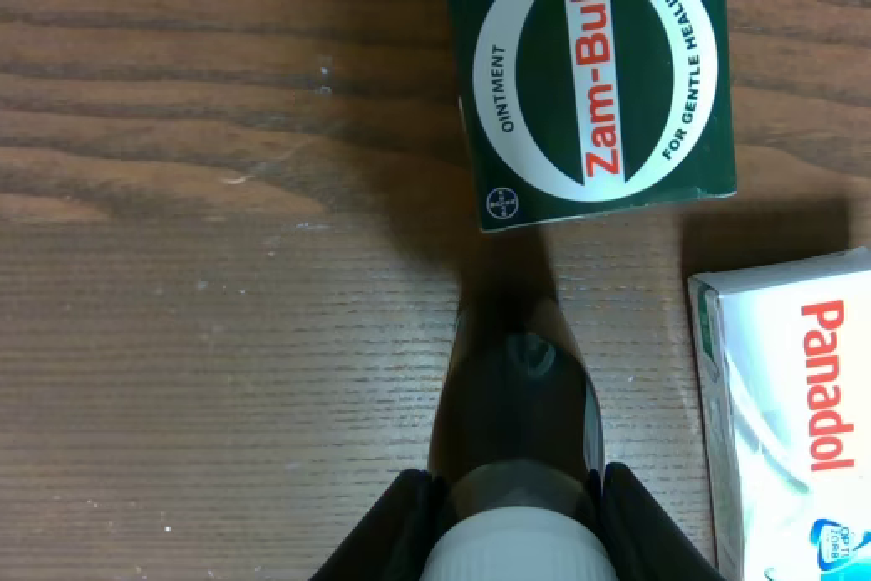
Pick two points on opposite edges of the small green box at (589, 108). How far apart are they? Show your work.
True size ≈ 6.1 cm
Edge pixels: (463, 116), (729, 100)
Size in the image = √((729 - 463)² + (116 - 100)²) = 266 px
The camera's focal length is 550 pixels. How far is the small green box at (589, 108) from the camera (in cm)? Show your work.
Depth = focal length · true size / size in the image = 550 · 6.1 / 266 = 12.6 cm
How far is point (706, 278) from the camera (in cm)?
15.1
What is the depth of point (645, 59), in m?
0.121
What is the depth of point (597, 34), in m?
0.119
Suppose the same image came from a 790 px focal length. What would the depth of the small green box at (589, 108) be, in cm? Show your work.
Depth = focal length · true size / size in the image = 790 · 6.1 / 266 = 18.1 cm
